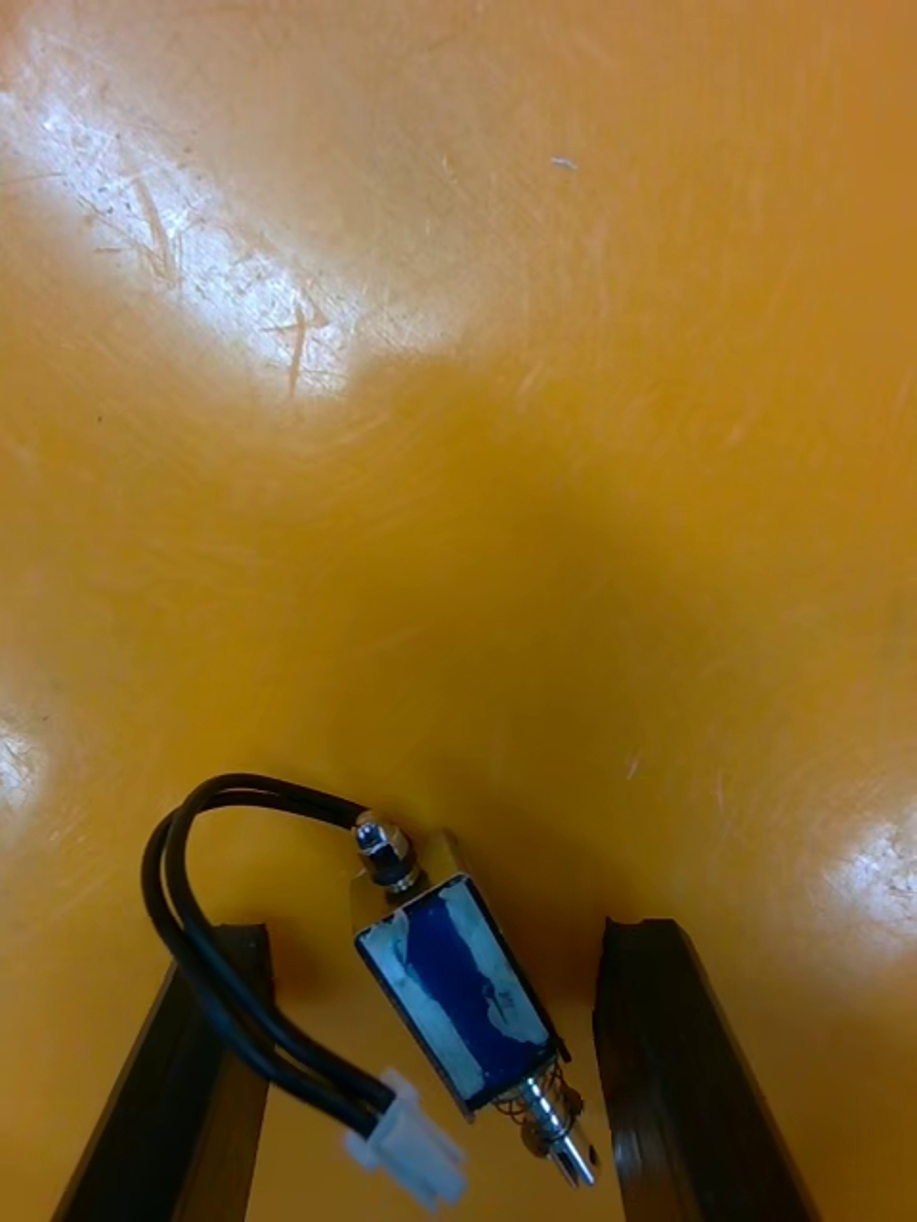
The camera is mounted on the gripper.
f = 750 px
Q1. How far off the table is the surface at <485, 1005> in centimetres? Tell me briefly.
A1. The surface at <485, 1005> is 1.6 centimeters above the table.

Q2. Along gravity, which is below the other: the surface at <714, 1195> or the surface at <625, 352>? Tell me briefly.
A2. The one that's lower is the surface at <625, 352>.

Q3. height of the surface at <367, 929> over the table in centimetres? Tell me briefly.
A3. The surface at <367, 929> is 1.5 centimeters above the table.

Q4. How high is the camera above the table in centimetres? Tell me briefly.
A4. The lens's height over the table is 9.4 centimeters.

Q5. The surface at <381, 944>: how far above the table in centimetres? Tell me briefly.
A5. Measured up from the table, the surface at <381, 944> is at 1.6 centimeters.

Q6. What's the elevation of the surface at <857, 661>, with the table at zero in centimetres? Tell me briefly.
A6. The surface at <857, 661> is 0.0 centimeters above the table.

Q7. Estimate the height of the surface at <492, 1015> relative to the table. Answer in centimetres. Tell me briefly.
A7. Relative to the table, the height of the surface at <492, 1015> is 1.6 centimeters.

